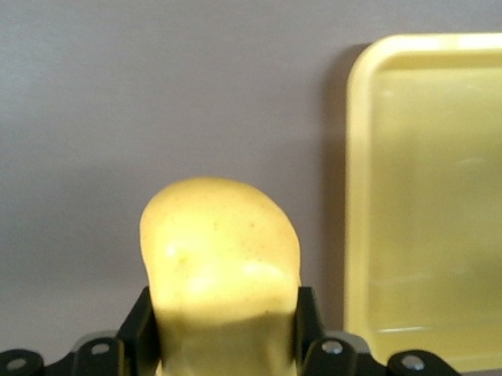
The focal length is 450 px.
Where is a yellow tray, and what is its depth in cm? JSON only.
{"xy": [484, 236], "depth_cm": 35.4}
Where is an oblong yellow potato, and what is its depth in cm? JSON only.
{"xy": [219, 242], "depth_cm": 13.8}
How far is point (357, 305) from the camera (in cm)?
34.7
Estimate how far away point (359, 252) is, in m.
0.332
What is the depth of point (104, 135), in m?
0.318
